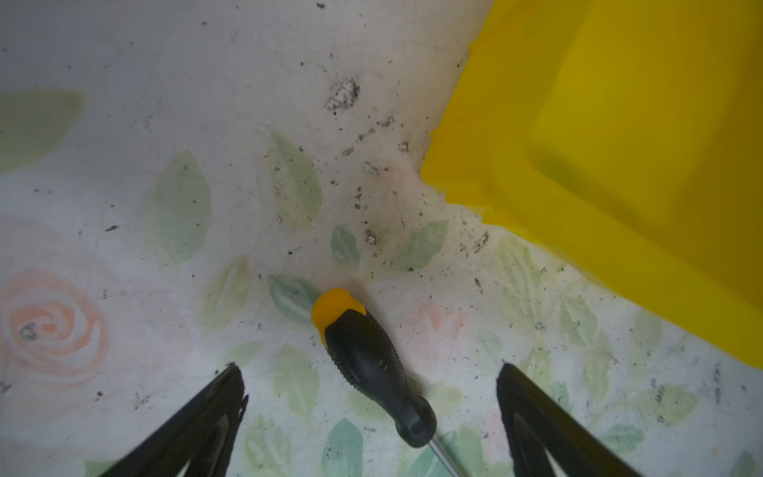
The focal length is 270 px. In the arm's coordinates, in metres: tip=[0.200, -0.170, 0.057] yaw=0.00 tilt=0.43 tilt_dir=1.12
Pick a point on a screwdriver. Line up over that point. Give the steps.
Screwdriver: at (356, 342)
Going straight down, the gripper lands at: (360, 352)
Error right in the picture: about -0.001 m
Error up in the picture: about 0.004 m
Picture right, in the arm's axes = (cos(yaw), sin(yaw)) = (cos(0.00), sin(0.00)) = (1.000, 0.000)
Picture up, in the arm's axes = (-sin(yaw), cos(yaw)) = (0.000, 1.000)
Move = error right * picture right + error up * picture up = -0.001 * (1.000, 0.000) + 0.004 * (0.000, 1.000) = (-0.001, 0.004) m
Goal = tip + move = (0.200, -0.170) + (-0.001, 0.004) = (0.199, -0.166) m
Length of the move = sqrt((-0.001)^2 + 0.004^2) = 0.004 m
Lined up before moving (within 0.02 m)? 0.004 < 0.02, so yes
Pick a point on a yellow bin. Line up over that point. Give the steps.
Yellow bin: at (597, 143)
Going straight down, the gripper lands at: (360, 352)
Error right in the picture: about 0.139 m
Error up in the picture: about 0.091 m
Picture right, in the arm's axes = (cos(yaw), sin(yaw)) = (cos(0.00), sin(0.00)) = (1.000, 0.000)
Picture up, in the arm's axes = (-sin(yaw), cos(yaw)) = (0.000, 1.000)
Move = error right * picture right + error up * picture up = 0.139 * (1.000, 0.000) + 0.091 * (0.000, 1.000) = (0.139, 0.091) m
Goal = tip + move = (0.200, -0.170) + (0.139, 0.091) = (0.339, -0.079) m
Length of the move = sqrt(0.139^2 + 0.091^2) = 0.166 m
Lined up before moving (within 0.02 m)? 0.166 >= 0.02, so no
